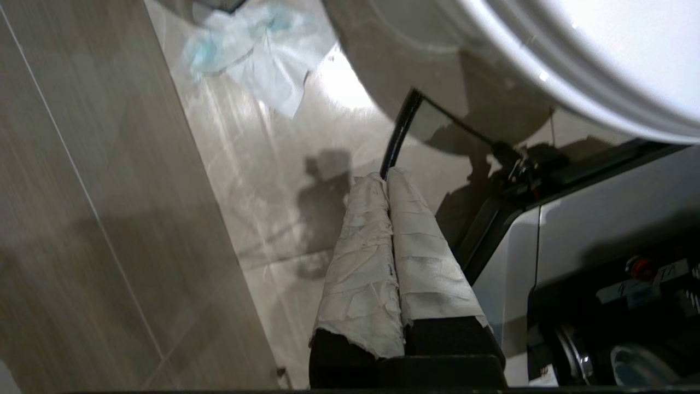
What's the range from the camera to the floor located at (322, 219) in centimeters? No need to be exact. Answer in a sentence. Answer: The floor located at (322, 219) lies at roughly 67 cm from the camera.
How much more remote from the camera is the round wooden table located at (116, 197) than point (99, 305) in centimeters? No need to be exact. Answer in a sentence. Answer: I don't see a round wooden table.
